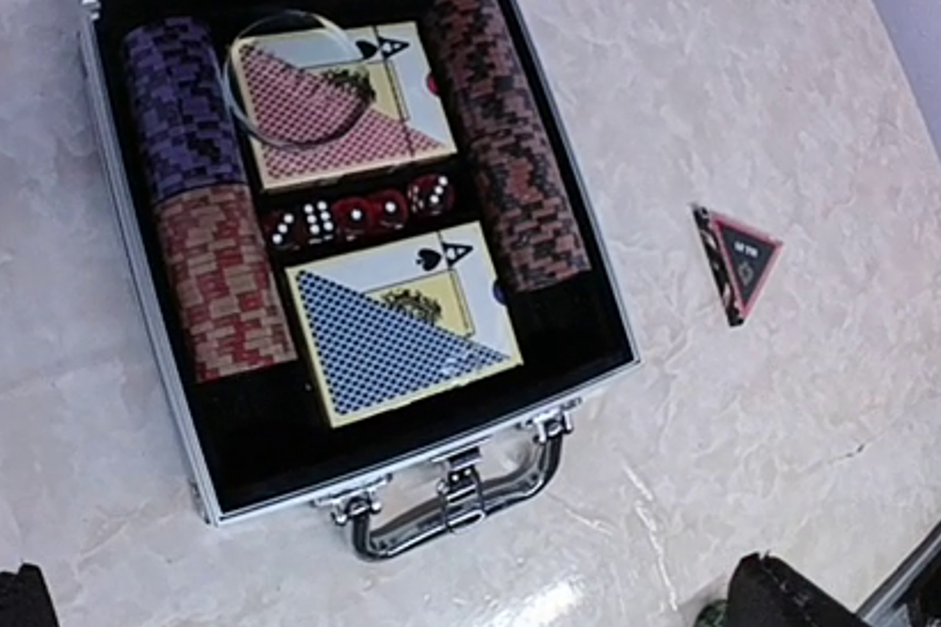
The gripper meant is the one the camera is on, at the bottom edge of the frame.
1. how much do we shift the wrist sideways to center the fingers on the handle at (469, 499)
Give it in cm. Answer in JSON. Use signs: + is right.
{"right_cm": 3.8}
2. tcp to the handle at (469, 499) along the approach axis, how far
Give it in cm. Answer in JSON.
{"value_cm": 17.7}
